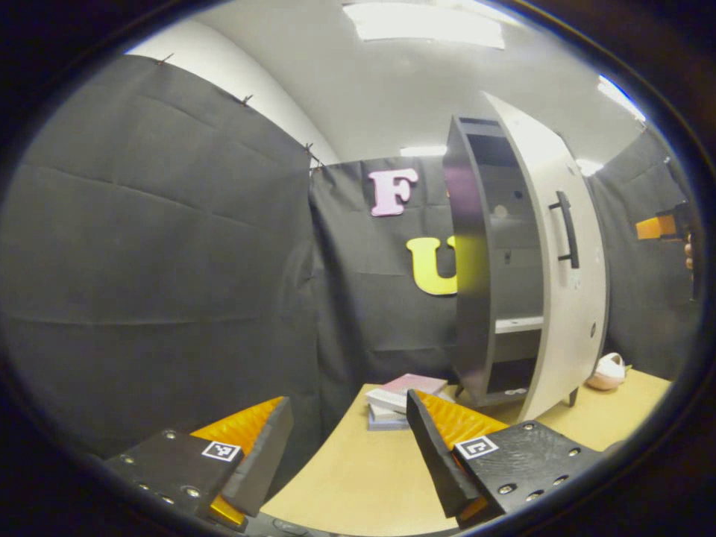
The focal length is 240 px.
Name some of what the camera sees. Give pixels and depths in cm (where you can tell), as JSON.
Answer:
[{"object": "light shelf", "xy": [520, 324], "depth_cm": 45.6}, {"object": "tall cabinet", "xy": [470, 299], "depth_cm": 64.3}, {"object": "table", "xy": [350, 477]}, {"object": "black handle", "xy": [569, 231]}]

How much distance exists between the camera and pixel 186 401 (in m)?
0.478

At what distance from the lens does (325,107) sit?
87.22 inches

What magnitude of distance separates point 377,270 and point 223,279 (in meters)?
0.751

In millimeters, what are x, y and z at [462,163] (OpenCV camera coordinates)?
(314, -350, 595)

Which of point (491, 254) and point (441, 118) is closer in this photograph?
point (491, 254)

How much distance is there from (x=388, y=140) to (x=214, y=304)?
3.281 meters

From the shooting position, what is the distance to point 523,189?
2.518 ft

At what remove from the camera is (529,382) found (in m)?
0.473

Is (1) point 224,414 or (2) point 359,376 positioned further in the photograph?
(2) point 359,376

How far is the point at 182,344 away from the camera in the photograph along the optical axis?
1.744ft

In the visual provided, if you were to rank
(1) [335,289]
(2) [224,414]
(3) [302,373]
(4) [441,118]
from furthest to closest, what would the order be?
(4) [441,118] → (1) [335,289] → (3) [302,373] → (2) [224,414]

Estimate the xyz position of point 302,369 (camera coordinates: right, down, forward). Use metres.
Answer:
(-0.256, 0.543, 1.013)

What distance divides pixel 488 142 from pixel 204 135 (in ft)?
3.329

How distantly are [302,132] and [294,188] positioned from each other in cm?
150.4

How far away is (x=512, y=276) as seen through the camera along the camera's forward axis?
74.1cm

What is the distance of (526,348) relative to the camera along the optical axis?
67.7cm

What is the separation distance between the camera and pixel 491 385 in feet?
1.689
